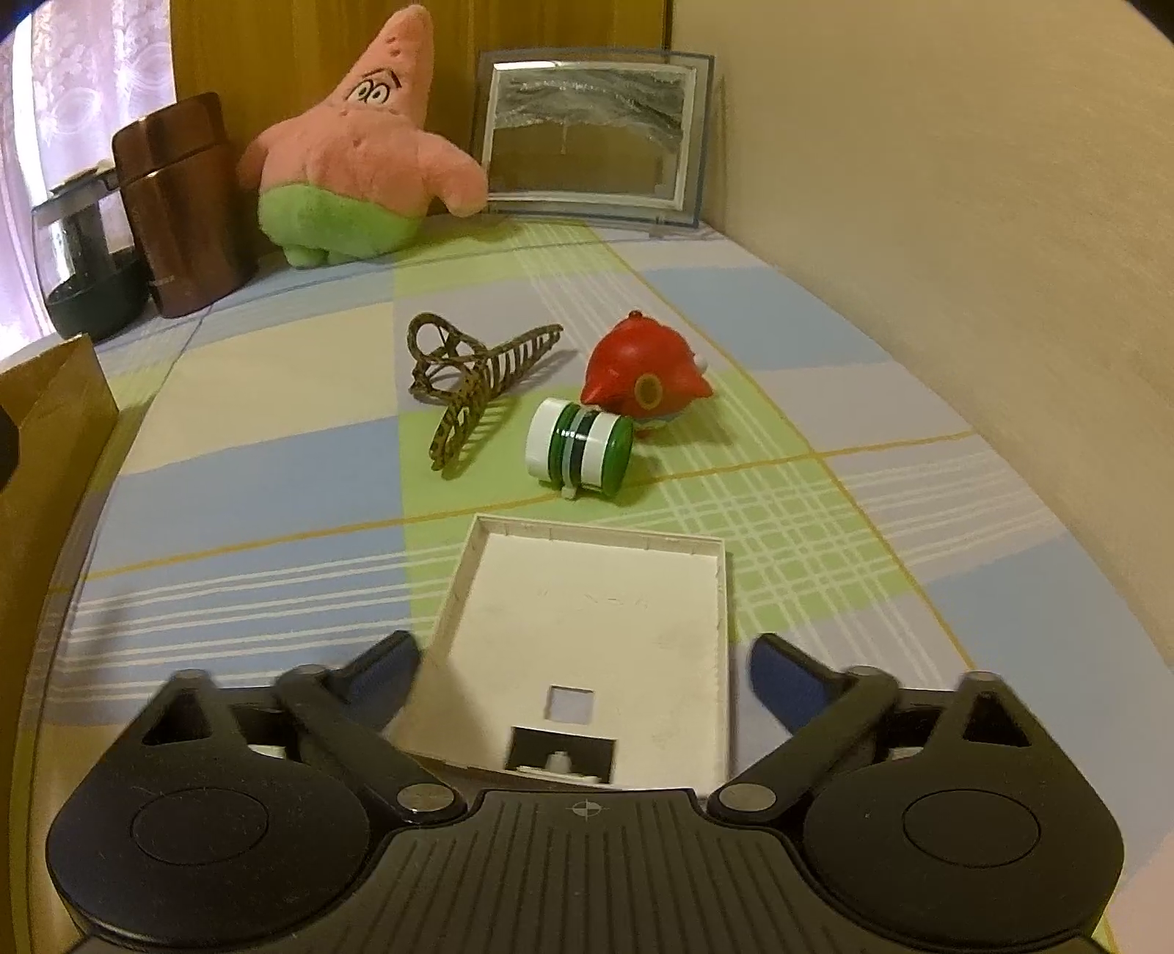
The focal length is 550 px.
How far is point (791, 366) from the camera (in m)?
0.28
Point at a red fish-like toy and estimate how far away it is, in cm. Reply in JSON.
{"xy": [646, 372], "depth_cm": 20.7}
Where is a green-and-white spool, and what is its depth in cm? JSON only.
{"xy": [577, 445], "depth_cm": 19.1}
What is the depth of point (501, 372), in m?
0.27
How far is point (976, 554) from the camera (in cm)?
18.6
